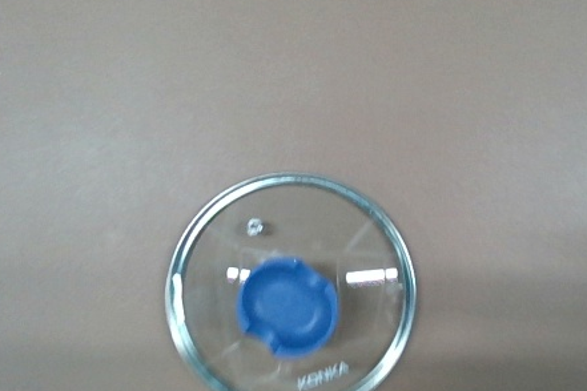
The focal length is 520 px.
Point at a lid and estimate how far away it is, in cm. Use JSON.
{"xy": [292, 275], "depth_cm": 31.5}
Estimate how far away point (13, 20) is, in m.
0.350
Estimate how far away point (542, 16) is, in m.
0.373
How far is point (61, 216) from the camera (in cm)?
35.6
